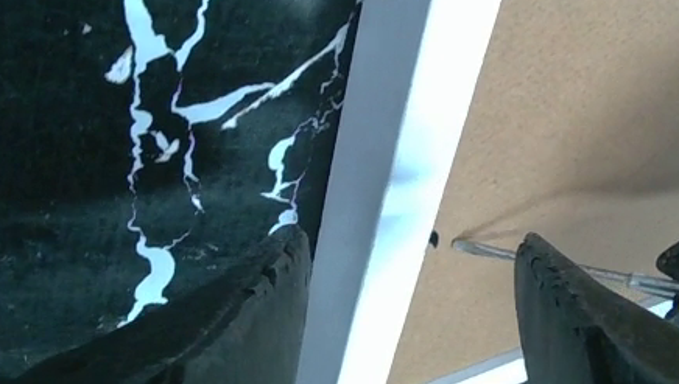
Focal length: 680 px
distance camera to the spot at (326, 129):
17 cm
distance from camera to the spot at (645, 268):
27 cm
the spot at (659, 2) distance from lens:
17 cm
